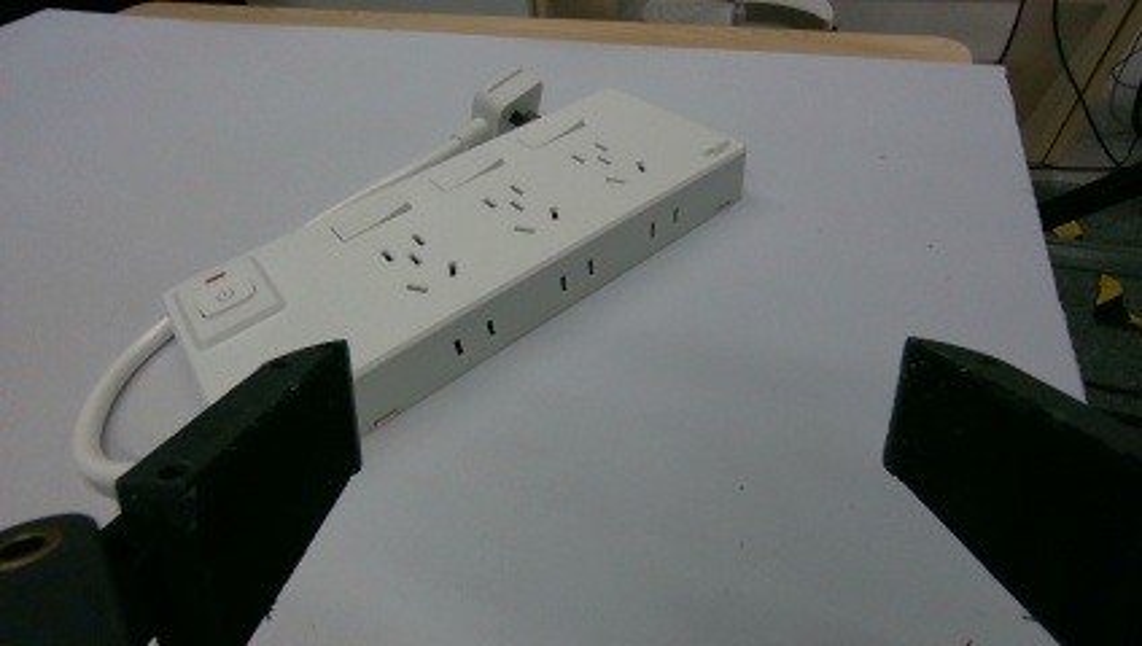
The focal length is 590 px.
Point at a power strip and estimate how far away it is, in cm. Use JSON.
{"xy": [429, 273], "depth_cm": 19.7}
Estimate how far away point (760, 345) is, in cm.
19.5
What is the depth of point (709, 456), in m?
0.17
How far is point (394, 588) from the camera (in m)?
0.15
